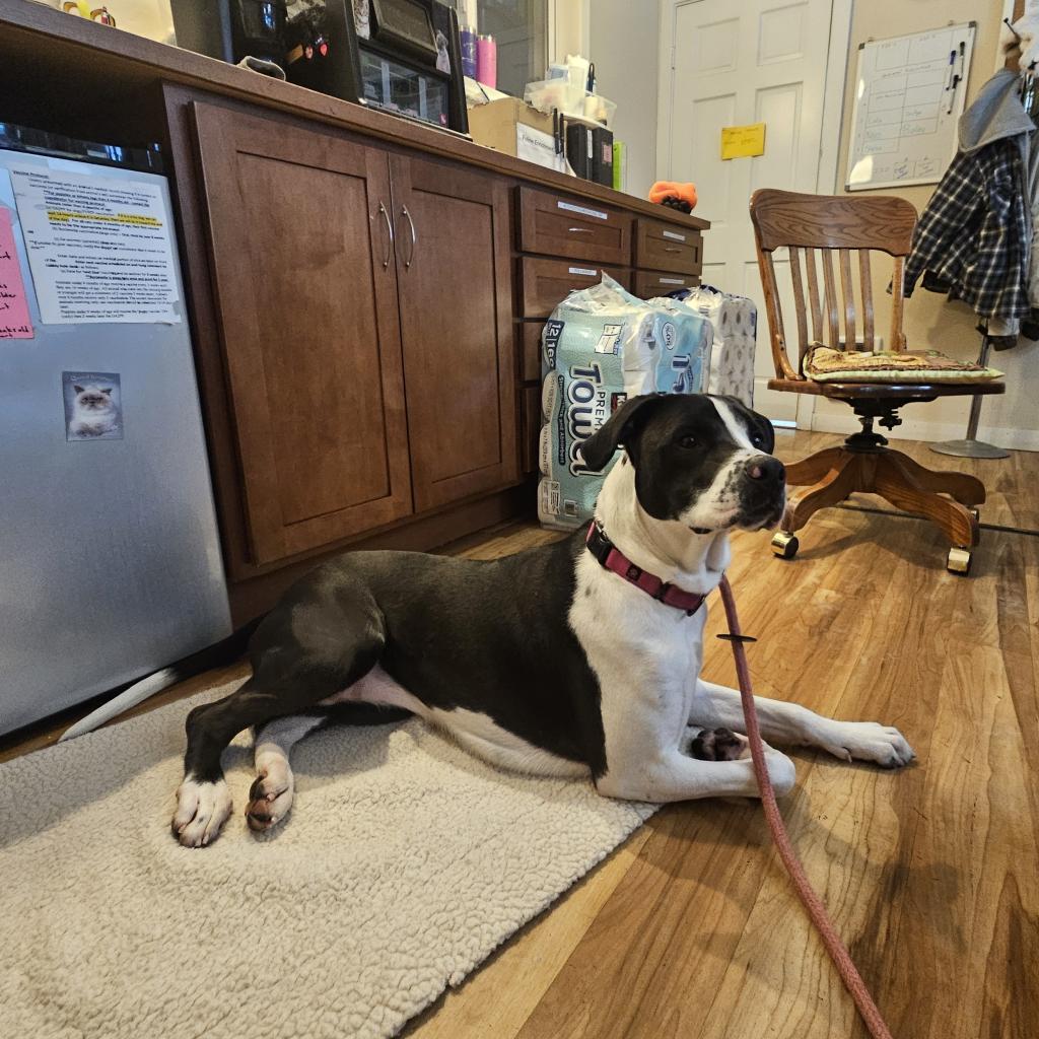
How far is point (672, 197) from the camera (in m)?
3.391
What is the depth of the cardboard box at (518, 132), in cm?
261.7
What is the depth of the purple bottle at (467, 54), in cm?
287.9
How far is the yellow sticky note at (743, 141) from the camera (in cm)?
442.2
